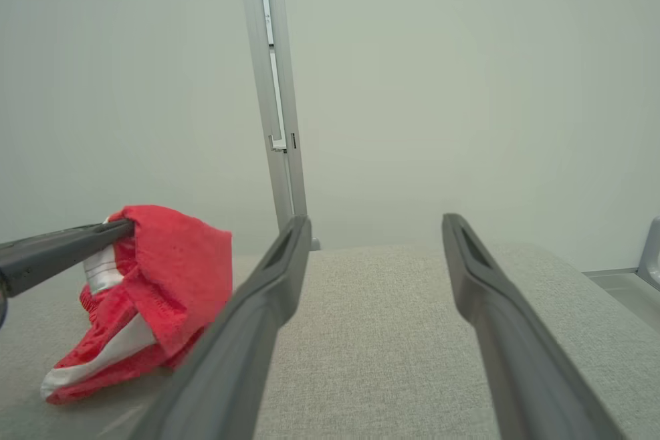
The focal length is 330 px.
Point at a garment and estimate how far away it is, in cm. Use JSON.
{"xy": [154, 295], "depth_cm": 23.0}
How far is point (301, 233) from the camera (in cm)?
10.3
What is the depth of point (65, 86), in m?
0.656
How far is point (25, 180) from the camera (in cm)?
71.2
